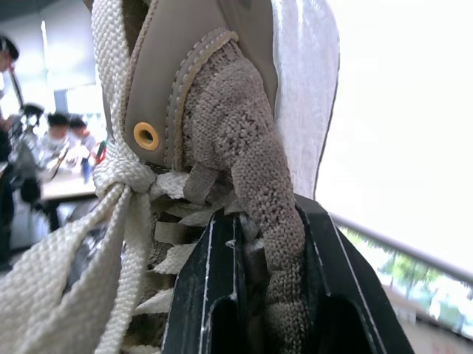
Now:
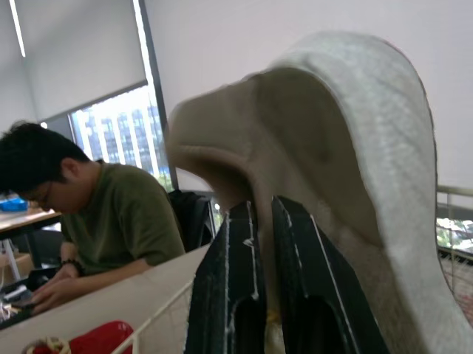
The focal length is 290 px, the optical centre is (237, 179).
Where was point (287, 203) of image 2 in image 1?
on the gripper
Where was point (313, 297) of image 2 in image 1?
on the gripper
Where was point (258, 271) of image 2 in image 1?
on the gripper
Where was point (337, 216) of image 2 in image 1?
on the gripper
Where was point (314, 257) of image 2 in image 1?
on the gripper
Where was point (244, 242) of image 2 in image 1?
on the gripper
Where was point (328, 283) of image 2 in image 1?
on the gripper
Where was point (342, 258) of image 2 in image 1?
on the gripper
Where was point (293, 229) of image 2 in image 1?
on the gripper
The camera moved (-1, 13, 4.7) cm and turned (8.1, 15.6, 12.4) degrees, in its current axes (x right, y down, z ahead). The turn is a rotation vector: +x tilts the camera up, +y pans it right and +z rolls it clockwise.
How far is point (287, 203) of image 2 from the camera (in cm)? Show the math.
Same point in image 1: it moves with the camera, so can't triangulate
Depth: about 8.6 cm
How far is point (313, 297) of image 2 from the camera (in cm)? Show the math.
Same point in image 1: it moves with the camera, so can't triangulate
Depth: about 5.9 cm
